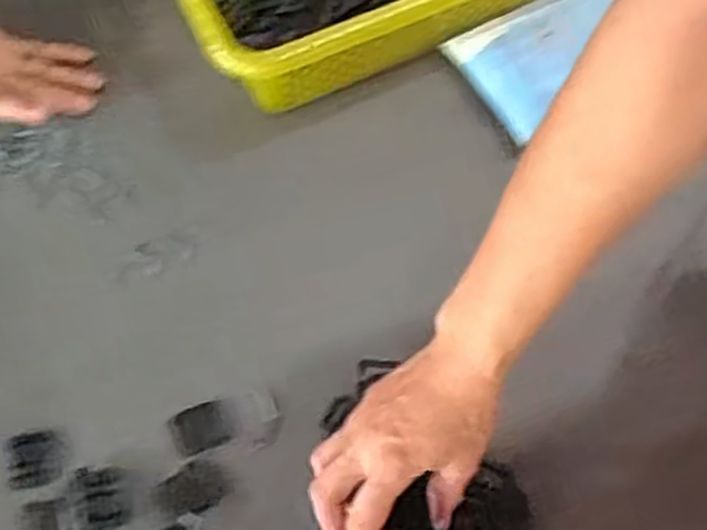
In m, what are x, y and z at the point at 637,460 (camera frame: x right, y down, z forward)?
(0.191, 0.132, 0.523)

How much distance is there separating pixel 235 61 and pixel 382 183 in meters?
0.133

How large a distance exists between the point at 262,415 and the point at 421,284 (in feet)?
0.458

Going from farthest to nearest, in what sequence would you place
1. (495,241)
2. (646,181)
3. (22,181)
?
(22,181) → (495,241) → (646,181)

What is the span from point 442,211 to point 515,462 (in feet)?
0.607

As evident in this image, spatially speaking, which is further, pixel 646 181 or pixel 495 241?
pixel 495 241

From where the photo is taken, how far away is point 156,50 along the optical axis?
693 mm

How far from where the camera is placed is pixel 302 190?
24.12 inches

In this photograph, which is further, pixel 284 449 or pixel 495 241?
pixel 284 449

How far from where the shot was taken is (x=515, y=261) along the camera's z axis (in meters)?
0.389

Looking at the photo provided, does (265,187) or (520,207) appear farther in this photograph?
(265,187)

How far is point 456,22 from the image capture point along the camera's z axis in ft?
2.066

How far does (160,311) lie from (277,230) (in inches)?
3.90

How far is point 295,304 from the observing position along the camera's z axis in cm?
56.8

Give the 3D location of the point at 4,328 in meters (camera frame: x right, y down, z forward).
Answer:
(-0.241, 0.045, 0.593)

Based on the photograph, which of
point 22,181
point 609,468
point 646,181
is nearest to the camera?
point 646,181

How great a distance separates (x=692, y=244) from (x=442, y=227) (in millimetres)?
187

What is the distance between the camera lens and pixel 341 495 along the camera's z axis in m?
0.453

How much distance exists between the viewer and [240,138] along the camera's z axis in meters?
0.647

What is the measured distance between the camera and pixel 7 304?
60.2cm

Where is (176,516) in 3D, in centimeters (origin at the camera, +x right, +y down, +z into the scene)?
(-11.1, 16.0, 52.2)

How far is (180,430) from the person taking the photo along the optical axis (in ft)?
1.778

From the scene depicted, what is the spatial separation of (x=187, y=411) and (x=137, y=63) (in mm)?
302
